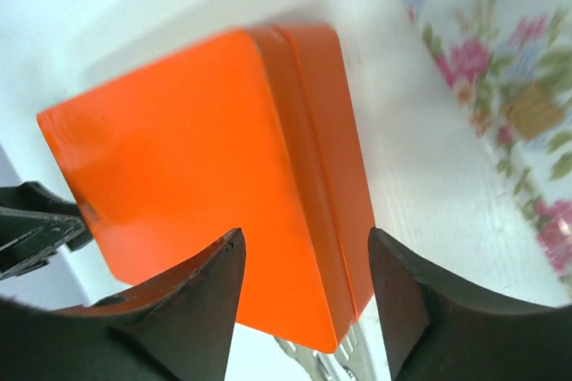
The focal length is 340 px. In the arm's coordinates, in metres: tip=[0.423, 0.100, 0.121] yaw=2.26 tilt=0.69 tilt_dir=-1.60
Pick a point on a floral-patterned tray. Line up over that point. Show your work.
Floral-patterned tray: at (542, 63)
Going straight down, the gripper lands at: (391, 163)
Gap right in the image ≈ 0.070 m
Gap up in the image ≈ 0.066 m
Image right, in the arm's axes = (cos(yaw), sin(yaw)) = (cos(2.26), sin(2.26)) = (-0.636, 0.772)
Image up, in the arm's axes = (-sin(yaw), cos(yaw)) = (-0.772, -0.636)
Move = gap right × image right + gap up × image up = 0.070 × (-0.636, 0.772) + 0.066 × (-0.772, -0.636) = (-0.095, 0.012) m
Goal = tip + move = (0.423, 0.100) + (-0.095, 0.012) = (0.328, 0.112) m
Distance to move = √((-0.095)² + 0.012²) = 0.096 m
Lined up already (within 0.02 m)? 0.096 ≥ 0.02, so no
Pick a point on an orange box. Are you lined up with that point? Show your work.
Orange box: at (205, 147)
Going straight down, the gripper lands at: (391, 163)
Gap right in the image ≈ -0.090 m
Gap up in the image ≈ 0.018 m
Image right, in the arm's axes = (cos(yaw), sin(yaw)) = (cos(2.26), sin(2.26)) = (-0.636, 0.772)
Image up, in the arm's axes = (-sin(yaw), cos(yaw)) = (-0.772, -0.636)
Move = gap right × image right + gap up × image up = -0.090 × (-0.636, 0.772) + 0.018 × (-0.772, -0.636) = (0.043, -0.081) m
Goal = tip + move = (0.423, 0.100) + (0.043, -0.081) = (0.466, 0.019) m
Distance to move = √(0.043² + (-0.081)²) = 0.092 m
Lined up (within 0.02 m)? 0.092 ≥ 0.02, so no
